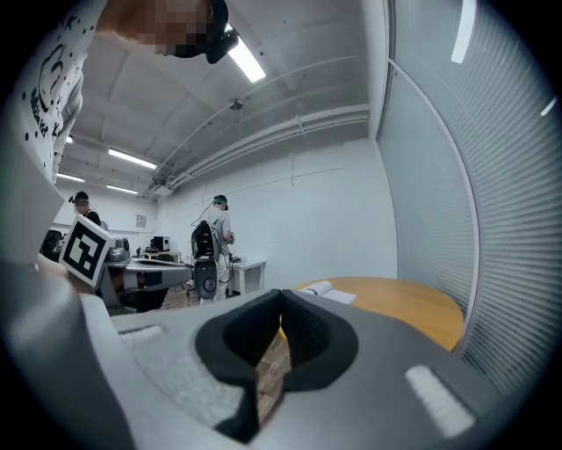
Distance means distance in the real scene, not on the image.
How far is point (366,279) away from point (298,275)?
Approx. 3.8 ft.
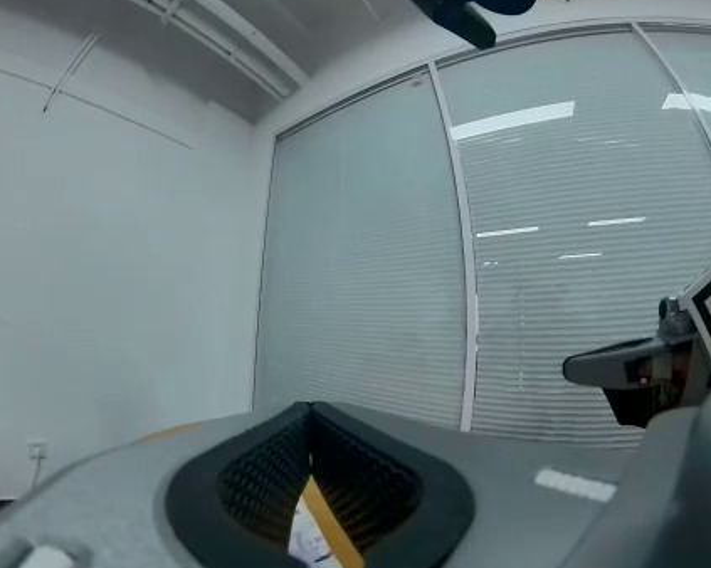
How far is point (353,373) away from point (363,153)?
Approx. 3.5 ft.
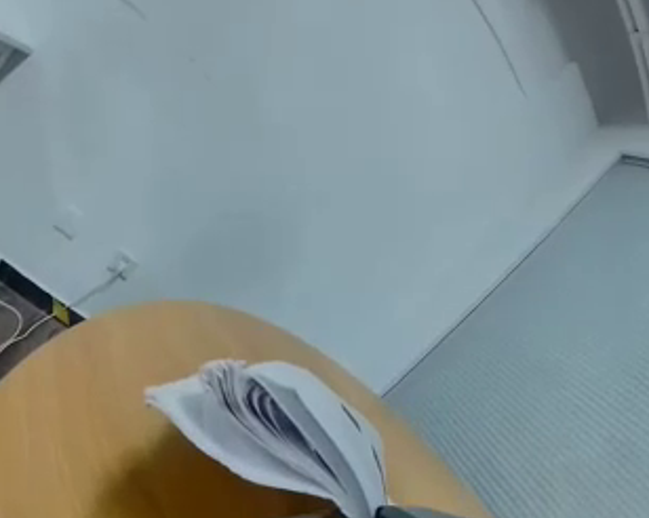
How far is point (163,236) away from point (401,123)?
Approx. 3.3 ft.
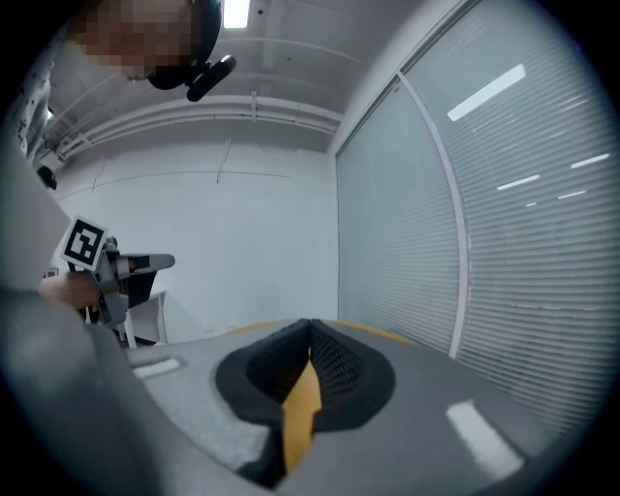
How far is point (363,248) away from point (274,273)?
Approx. 3.2 ft.
